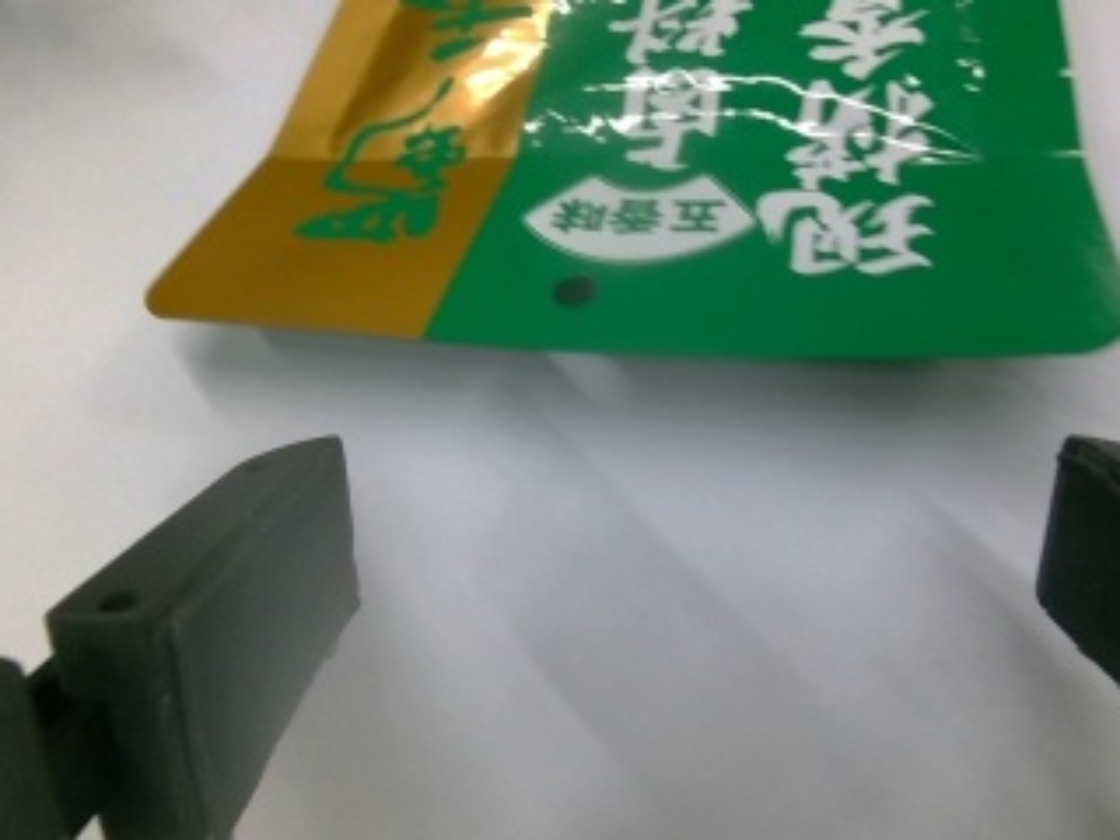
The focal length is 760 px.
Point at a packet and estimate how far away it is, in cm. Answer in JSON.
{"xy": [638, 176], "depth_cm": 14.1}
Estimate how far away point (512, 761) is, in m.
0.107
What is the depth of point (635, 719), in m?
0.107
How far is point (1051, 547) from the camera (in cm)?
8.8
